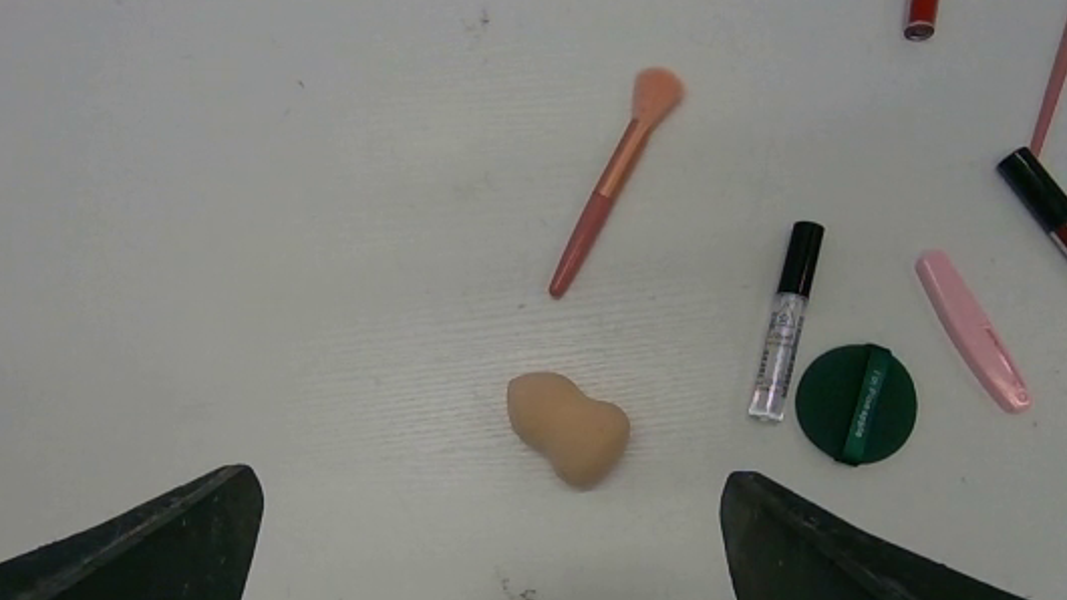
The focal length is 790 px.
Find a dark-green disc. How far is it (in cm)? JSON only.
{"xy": [860, 401], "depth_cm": 33.4}
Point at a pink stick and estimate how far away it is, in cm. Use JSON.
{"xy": [975, 329], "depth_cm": 34.0}
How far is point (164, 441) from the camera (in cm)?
36.9
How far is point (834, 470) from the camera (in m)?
0.34
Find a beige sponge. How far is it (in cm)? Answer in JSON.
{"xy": [568, 427], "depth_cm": 32.2}
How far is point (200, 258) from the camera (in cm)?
37.9
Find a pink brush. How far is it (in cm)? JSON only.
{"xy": [611, 178], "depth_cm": 35.7}
